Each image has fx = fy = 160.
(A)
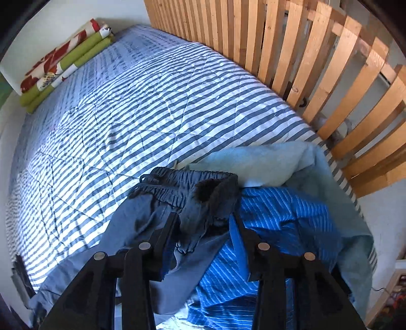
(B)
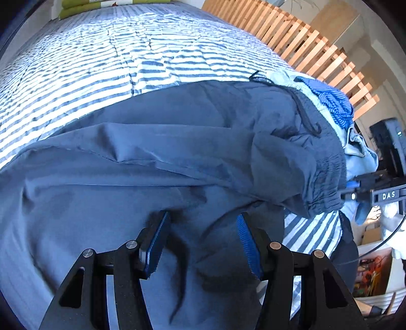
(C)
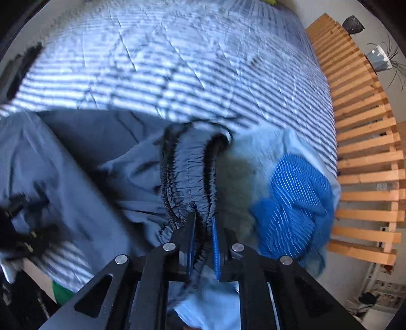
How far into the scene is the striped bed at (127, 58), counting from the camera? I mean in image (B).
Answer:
approximately 0.233 m
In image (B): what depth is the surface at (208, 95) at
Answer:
approximately 0.227 m
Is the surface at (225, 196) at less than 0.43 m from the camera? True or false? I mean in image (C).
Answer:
true
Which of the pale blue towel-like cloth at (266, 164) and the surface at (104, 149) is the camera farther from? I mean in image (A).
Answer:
the surface at (104, 149)
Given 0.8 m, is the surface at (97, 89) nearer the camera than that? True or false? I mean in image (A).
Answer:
true
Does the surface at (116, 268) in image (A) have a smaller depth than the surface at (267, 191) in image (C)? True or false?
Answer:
true
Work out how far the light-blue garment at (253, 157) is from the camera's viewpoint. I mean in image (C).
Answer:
approximately 0.252 m
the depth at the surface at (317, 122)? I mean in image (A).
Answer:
approximately 0.277 m
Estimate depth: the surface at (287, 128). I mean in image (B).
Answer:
approximately 0.224 m
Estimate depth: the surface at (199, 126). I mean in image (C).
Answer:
approximately 0.266 m
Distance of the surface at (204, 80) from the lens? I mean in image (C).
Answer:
approximately 0.279 m
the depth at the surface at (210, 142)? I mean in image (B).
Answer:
approximately 0.164 m
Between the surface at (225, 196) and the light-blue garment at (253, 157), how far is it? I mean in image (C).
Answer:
approximately 0.087 m
